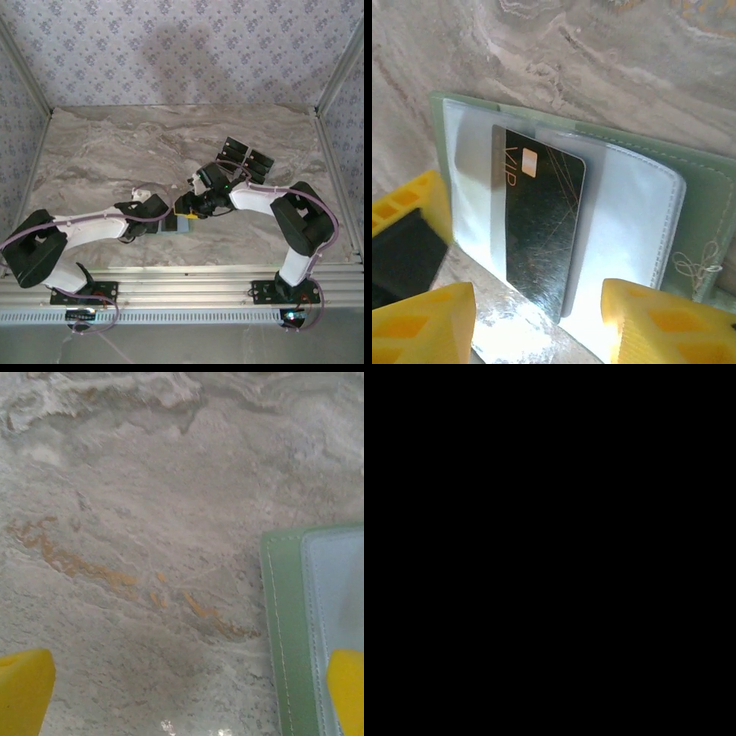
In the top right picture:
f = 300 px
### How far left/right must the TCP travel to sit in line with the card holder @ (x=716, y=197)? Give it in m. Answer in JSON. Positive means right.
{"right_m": 0.053}

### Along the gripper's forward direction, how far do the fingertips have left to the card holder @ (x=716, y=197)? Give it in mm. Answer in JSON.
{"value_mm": 7}

